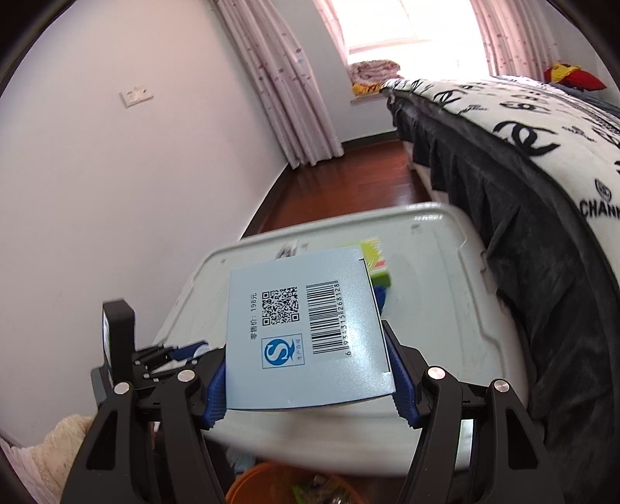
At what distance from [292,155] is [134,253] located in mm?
1646

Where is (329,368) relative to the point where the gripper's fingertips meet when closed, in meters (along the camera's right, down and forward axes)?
(0.005, -0.001, -0.050)

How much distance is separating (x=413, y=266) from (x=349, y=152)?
1.89 m

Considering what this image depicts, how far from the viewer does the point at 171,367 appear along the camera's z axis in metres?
0.30

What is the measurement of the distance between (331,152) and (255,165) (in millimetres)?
744

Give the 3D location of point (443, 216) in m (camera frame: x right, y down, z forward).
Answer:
(0.250, -0.097, 0.395)

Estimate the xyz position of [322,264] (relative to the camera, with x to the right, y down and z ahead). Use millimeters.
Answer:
(5, -1, 103)

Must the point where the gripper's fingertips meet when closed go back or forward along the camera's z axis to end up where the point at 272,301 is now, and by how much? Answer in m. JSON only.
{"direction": "back", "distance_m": 0.033}

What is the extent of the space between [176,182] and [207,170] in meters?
0.23

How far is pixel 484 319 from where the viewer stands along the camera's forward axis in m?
0.23

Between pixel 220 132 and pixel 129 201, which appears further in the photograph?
pixel 220 132

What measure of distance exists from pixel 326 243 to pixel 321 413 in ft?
1.04

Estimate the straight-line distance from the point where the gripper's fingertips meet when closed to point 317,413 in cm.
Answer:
17.6

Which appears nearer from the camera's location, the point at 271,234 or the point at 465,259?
the point at 465,259

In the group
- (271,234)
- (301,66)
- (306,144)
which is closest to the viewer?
(271,234)

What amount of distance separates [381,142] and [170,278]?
1.97 meters

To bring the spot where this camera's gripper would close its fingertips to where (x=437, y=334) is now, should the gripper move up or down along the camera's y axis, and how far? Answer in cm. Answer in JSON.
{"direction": "down", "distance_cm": 4.6}

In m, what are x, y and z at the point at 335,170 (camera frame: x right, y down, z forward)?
(0.177, -0.750, 1.719)

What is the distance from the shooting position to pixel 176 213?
33.08 inches

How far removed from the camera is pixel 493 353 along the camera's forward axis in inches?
8.02

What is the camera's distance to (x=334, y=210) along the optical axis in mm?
1302

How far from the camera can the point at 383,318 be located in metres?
0.31

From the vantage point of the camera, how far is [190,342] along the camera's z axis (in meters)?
0.41

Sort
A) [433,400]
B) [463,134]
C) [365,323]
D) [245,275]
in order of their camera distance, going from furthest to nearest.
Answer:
[463,134] > [245,275] > [365,323] > [433,400]

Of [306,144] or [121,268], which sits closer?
[121,268]

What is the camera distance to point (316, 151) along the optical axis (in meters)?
1.88

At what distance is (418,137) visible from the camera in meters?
0.59
